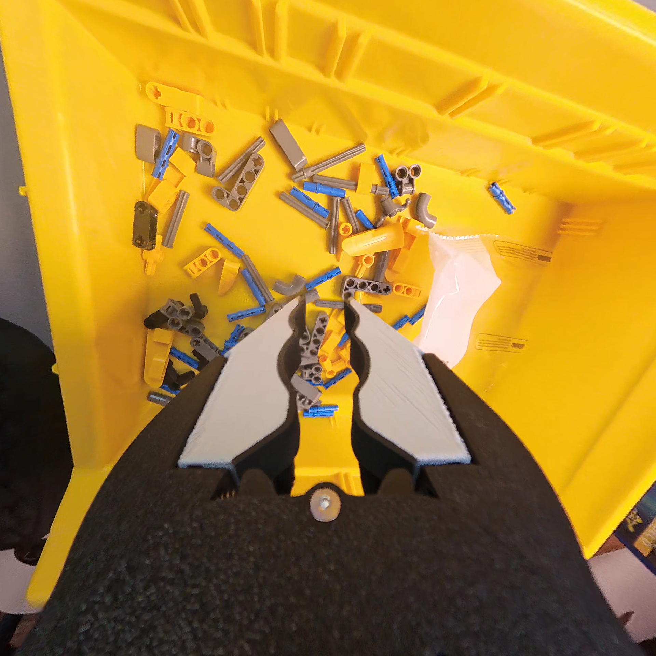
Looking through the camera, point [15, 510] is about 0.185 m away.
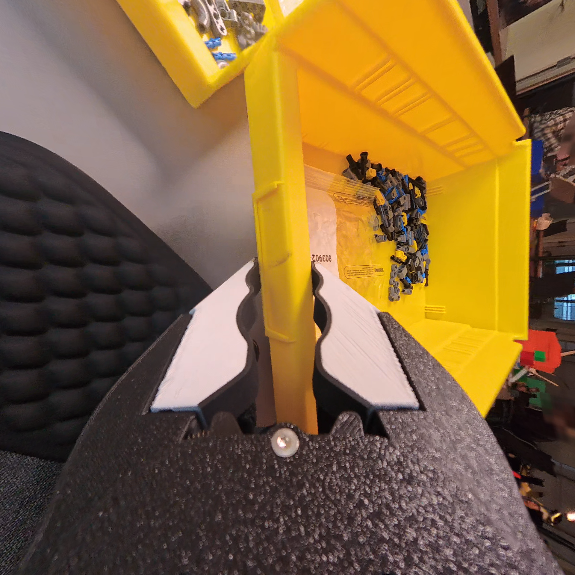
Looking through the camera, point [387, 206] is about 0.248 m away.
